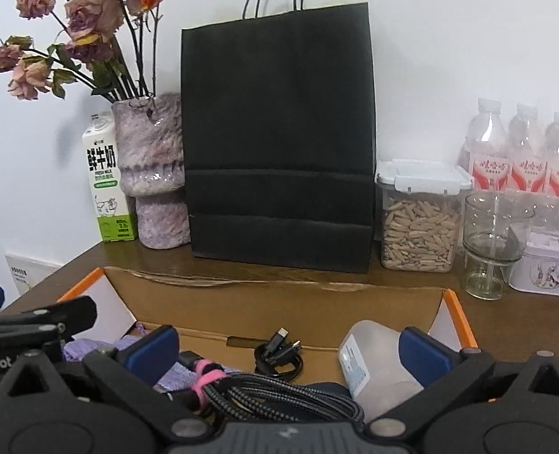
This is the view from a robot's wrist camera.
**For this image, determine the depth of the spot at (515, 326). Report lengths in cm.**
Estimated at 28.1 cm.

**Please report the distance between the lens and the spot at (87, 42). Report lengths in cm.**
About 32.3 cm.

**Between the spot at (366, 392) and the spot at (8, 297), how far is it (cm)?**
155.1 cm

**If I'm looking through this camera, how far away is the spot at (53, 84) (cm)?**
Close to 39.9 cm.

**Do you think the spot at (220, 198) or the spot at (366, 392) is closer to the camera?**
That's the spot at (366, 392).

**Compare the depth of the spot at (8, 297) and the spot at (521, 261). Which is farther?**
My answer is the spot at (8, 297).

